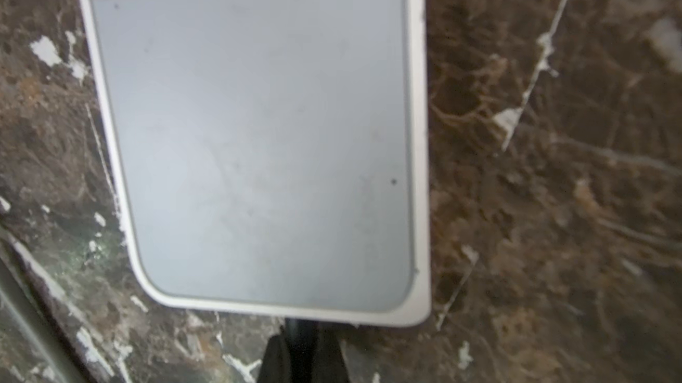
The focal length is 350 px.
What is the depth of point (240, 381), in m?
0.11
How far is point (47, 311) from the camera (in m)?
0.13
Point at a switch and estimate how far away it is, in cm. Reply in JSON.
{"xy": [258, 87], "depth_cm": 6.8}
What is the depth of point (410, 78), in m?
0.06
